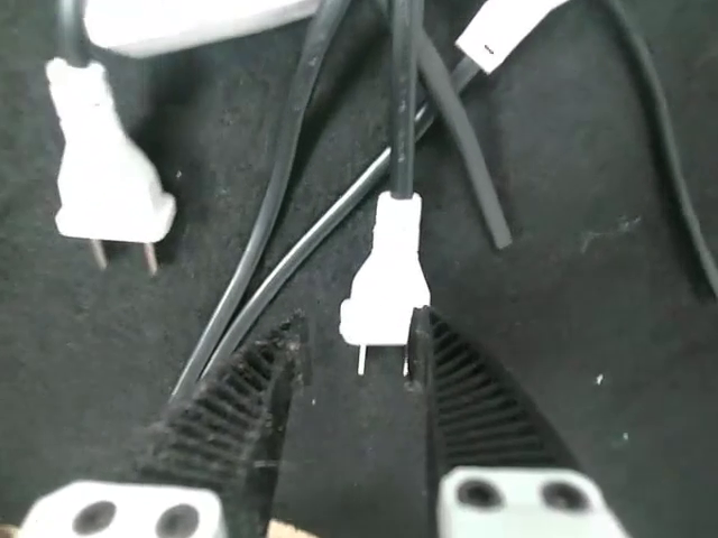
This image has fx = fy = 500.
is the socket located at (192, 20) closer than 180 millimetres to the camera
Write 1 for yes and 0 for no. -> 1
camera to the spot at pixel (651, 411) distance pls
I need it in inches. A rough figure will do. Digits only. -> 6
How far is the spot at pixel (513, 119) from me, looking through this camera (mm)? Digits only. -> 116
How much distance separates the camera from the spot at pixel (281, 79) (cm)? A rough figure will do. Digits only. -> 11
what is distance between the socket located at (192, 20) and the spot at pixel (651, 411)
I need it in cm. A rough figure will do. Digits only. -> 16
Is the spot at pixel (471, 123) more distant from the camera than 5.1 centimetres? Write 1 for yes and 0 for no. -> 1
